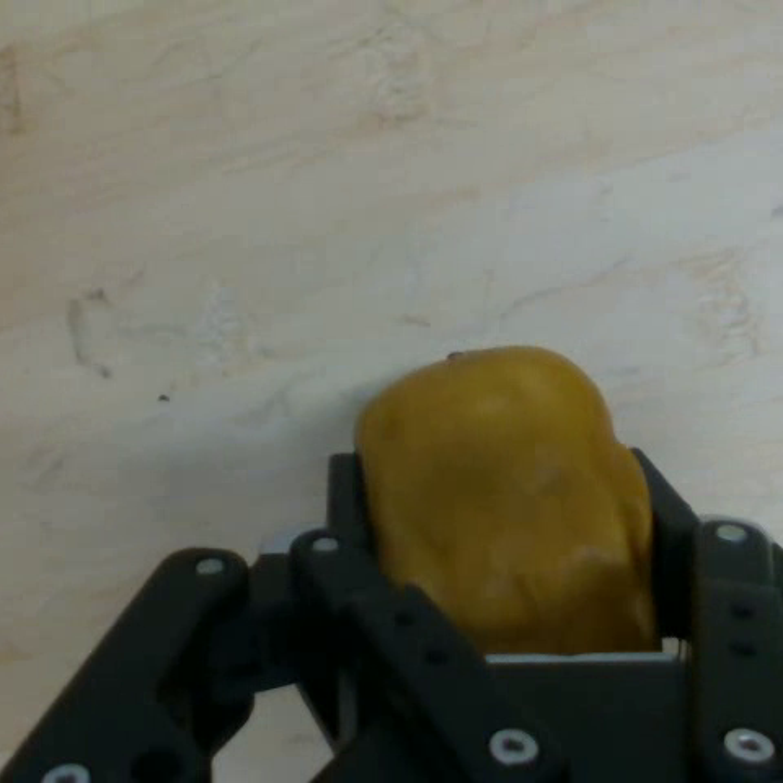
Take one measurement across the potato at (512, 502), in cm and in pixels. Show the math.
Physical span ~ 4.5 cm
Endpoints: (370, 511), (648, 494)
Span in pixels = sqrt((648 - 370)**2 + (511 - 494)**2) = 279 px
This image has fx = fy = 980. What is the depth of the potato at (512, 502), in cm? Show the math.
Distance = focal length * physical span / span in pixels = 980 * 4.5 / 279 = 15.8 cm
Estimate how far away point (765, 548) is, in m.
0.139
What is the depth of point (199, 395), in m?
0.218
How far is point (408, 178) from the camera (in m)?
0.219
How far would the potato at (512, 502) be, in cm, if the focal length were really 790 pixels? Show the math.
Distance = focal length * physical span / span in pixels = 790 * 4.5 / 279 = 12.7 cm
